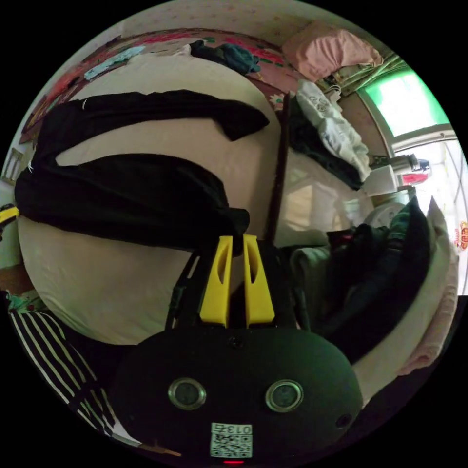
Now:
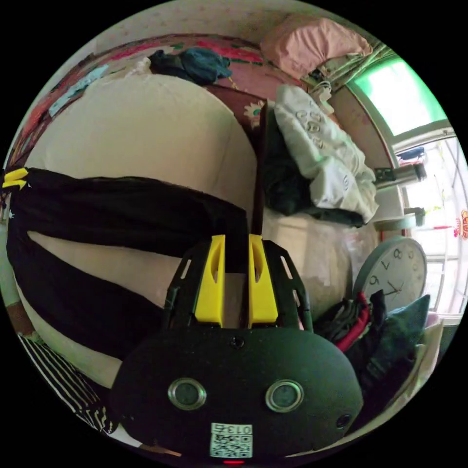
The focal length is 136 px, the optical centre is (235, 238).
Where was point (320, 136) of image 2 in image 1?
[325, 113]
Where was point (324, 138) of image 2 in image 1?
[328, 115]
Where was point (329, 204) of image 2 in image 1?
[331, 147]
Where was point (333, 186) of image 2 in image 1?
[332, 134]
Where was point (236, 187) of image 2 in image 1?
[266, 137]
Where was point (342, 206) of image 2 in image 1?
[340, 153]
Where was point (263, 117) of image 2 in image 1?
[285, 101]
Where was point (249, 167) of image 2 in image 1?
[275, 129]
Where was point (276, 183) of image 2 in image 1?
[298, 128]
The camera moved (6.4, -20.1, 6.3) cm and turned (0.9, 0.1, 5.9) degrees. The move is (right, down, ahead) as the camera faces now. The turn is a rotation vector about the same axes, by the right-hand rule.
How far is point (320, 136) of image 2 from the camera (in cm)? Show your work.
In image 1: (325, 113)
Lens distortion: too large to triangulate
Estimated depth ≈ 21.2 cm
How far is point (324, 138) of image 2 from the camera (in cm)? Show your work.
In image 1: (328, 115)
Lens distortion: too large to triangulate
Estimated depth ≈ 21.2 cm
